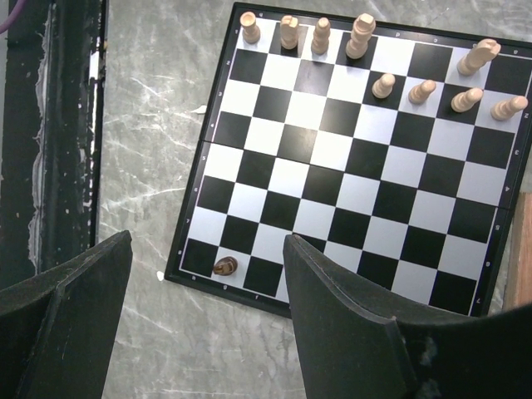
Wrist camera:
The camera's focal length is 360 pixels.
lateral gap from the gripper to the board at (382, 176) (inches) ... right: 5.9
lateral correction for the small light-tan wooden pawn at (507, 107) ... right
TCP to the board along tool axis (inches) ... 5.5
jaw tips to the small light-tan wooden pawn at (507, 107) forward along the gripper's axis (inches) ... 6.2
